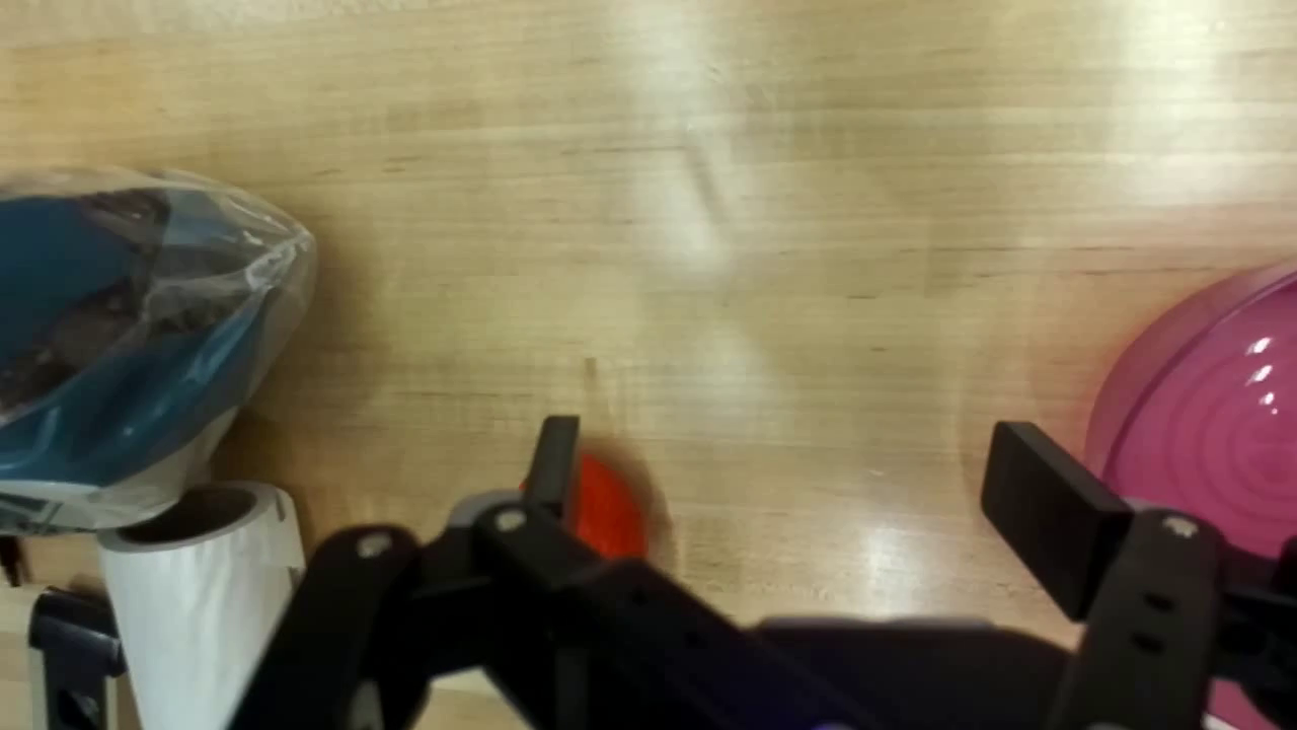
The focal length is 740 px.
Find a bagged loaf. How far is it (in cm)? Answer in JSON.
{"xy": [132, 335], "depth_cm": 18.9}
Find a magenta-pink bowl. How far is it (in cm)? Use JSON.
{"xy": [1216, 427], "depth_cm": 19.8}
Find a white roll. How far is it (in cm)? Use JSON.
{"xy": [208, 599], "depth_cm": 24.8}
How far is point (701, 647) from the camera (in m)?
0.082
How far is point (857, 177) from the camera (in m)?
0.206
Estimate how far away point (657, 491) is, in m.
0.246
